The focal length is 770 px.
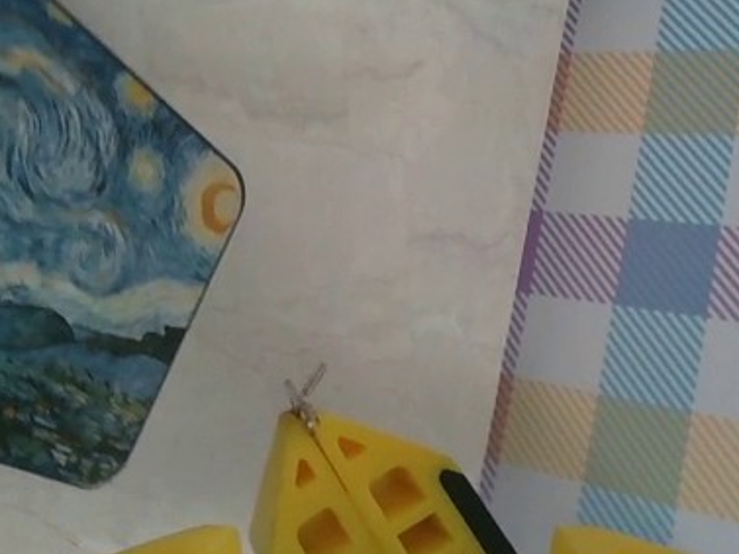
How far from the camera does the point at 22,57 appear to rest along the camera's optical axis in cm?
22.4

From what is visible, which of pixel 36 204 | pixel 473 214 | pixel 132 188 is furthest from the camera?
pixel 473 214

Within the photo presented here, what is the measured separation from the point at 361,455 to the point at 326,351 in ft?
1.043

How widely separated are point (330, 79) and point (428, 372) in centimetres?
25.4

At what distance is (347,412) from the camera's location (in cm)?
52.2

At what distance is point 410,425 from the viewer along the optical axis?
1.955 ft

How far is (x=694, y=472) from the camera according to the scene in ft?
2.261

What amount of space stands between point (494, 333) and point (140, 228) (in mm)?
489

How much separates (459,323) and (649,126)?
0.308m

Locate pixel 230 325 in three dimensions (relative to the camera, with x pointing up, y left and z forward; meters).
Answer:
(-0.026, 0.075, 0.418)

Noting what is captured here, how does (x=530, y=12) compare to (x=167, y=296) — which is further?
(x=530, y=12)

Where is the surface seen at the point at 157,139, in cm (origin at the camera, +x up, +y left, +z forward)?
(4.7, 7.3, 26.7)

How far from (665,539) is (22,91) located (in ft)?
2.180

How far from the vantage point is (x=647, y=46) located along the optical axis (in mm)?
781

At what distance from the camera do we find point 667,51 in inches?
30.32

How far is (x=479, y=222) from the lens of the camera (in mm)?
654

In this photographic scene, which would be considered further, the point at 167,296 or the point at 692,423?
the point at 692,423

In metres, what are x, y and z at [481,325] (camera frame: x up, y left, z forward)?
(-0.043, -0.100, 0.682)

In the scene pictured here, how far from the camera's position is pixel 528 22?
68.7 centimetres

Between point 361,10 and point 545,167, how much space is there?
392mm

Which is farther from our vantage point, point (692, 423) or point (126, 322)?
point (692, 423)

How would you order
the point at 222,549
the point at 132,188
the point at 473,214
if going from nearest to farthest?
the point at 222,549, the point at 132,188, the point at 473,214

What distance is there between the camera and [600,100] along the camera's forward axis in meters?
0.799
